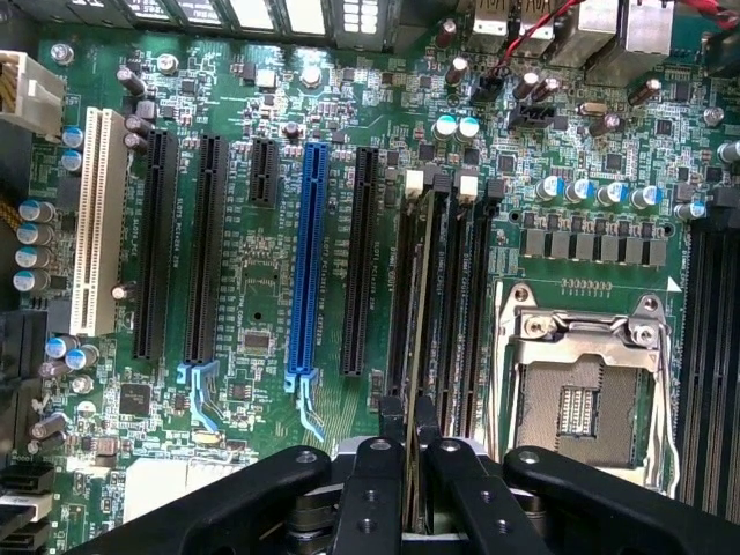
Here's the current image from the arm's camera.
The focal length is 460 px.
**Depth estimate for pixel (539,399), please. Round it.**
19 cm

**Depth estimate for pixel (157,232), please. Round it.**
18 cm

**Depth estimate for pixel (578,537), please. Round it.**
9 cm

